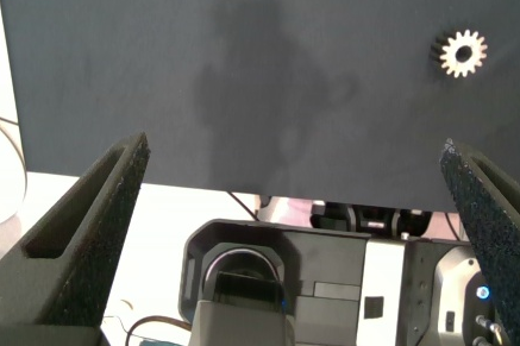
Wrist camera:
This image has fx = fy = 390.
How wide should I open the fingers to get around the smaller gear? Tell me briefly.

About 4.5 cm across.

